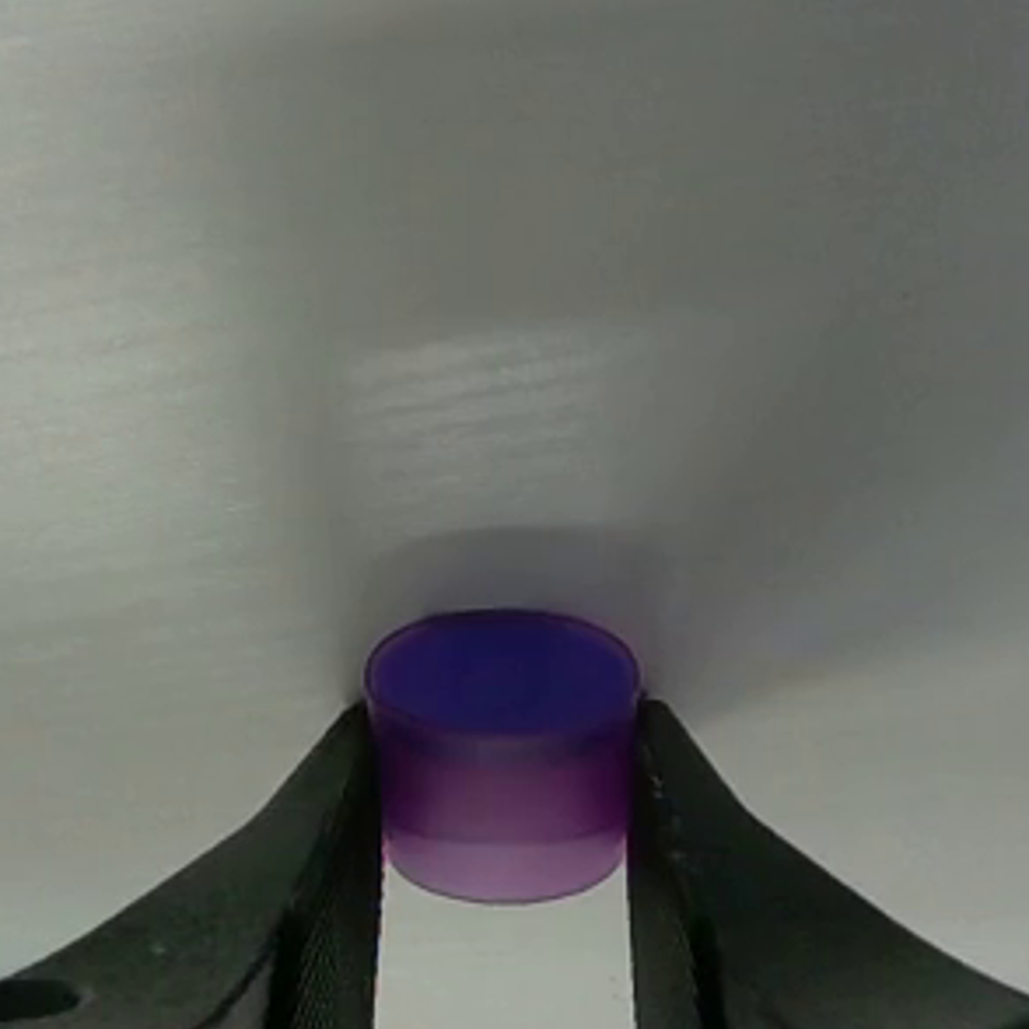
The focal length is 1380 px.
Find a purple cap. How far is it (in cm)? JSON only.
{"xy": [498, 705], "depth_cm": 12.5}
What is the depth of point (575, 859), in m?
0.14
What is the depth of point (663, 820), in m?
0.11
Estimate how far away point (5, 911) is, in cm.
17.6
